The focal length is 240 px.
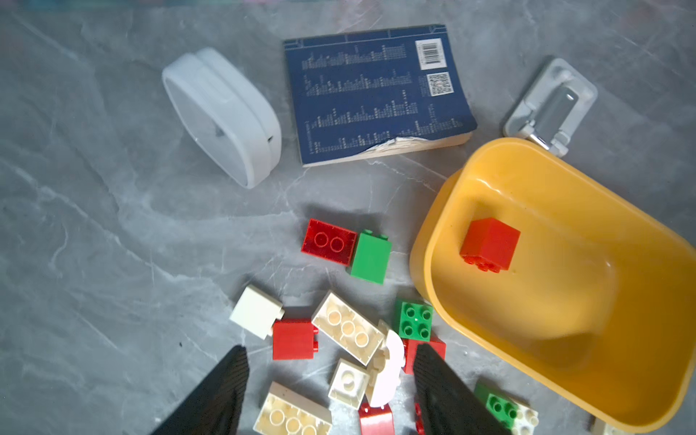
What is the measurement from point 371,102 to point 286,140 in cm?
9.8

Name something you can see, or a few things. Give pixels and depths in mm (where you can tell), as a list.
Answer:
- green square brick [414, 319]: 236 mm
- half-hidden red brick [439, 344]
- cream oblong brick [346, 328]: 228 mm
- small cream square [348, 382]: 241 mm

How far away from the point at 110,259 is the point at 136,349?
0.09 metres

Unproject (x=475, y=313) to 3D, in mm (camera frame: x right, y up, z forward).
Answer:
(147, -93, 255)

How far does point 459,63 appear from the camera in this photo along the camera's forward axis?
0.29 metres

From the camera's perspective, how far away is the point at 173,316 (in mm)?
237

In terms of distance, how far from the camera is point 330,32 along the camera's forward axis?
0.906 feet

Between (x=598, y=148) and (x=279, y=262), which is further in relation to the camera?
(x=598, y=148)

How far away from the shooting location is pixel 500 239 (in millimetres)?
232

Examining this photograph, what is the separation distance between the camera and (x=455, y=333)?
256 millimetres

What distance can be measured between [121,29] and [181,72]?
0.19 meters

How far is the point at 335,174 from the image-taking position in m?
0.26

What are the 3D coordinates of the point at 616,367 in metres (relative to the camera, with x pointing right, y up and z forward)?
(0.280, -0.138, 0.241)

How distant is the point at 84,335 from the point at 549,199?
1.562 feet

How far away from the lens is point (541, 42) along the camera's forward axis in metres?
0.30

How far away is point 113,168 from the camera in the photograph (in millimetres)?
246

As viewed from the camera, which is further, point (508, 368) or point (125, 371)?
point (508, 368)

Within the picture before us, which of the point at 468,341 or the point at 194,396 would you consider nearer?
the point at 194,396
